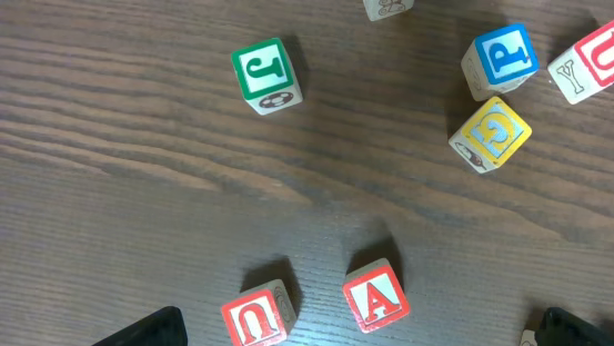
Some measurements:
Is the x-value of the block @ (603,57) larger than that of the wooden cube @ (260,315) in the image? Yes
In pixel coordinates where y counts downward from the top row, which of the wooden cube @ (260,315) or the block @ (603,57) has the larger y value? The wooden cube
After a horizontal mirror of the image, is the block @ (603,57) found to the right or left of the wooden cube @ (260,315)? Left
